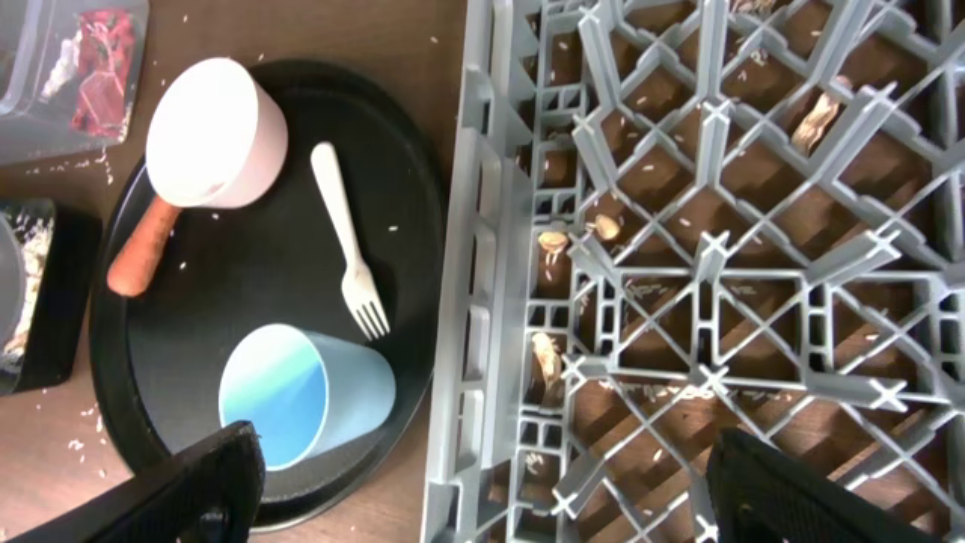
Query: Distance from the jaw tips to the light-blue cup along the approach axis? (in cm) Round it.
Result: 18 cm in the pointing direction.
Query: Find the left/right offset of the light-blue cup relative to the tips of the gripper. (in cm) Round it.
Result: Something like 11 cm to the left.
